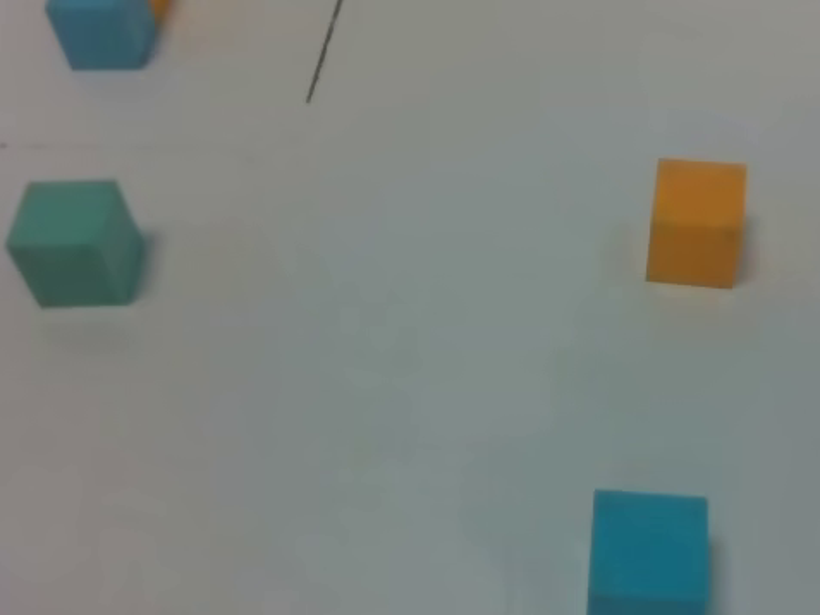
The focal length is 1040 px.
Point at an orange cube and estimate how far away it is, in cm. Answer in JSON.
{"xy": [698, 222], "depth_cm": 46.1}
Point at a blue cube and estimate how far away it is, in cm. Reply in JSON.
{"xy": [647, 567], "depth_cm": 36.1}
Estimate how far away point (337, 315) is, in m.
0.49
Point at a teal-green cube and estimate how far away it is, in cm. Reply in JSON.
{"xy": [74, 243], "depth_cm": 45.7}
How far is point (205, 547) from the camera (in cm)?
41.2
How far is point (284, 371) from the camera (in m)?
0.47
